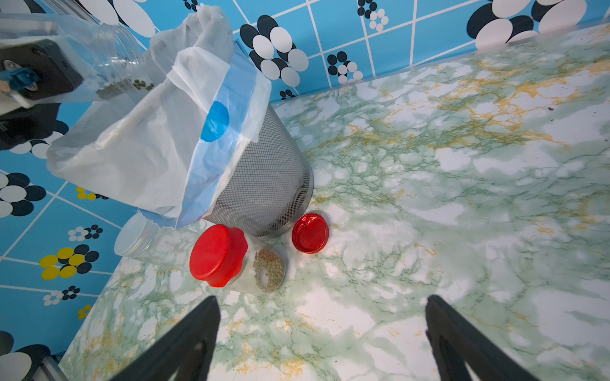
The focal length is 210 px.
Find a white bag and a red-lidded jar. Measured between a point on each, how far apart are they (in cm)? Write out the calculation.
White bag: at (151, 150), depth ≈ 19.1 cm
Red-lidded jar: at (236, 262), depth ≈ 26.3 cm
Difference across the image ≈ 12.9 cm
Depth difference = 26.3 - 19.1 = 7.2 cm
Distance = sqrt(difference across the image^2 + depth difference^2) = sqrt(12.9^2 + 7.2^2) = 14.8 cm
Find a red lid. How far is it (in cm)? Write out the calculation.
Position in the image: (221, 246)
Edges: (193, 247), (242, 262)
Apparent size = sqrt((242 - 193)^2 + (262 - 247)^2) = 51 px
True size ≈ 6.8 cm
Distance from the camera = focal length * true size / apparent size = 210 * 6.8 / 51 = 28.0 cm
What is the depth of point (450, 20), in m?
0.40
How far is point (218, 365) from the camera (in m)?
0.32
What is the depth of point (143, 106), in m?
0.17
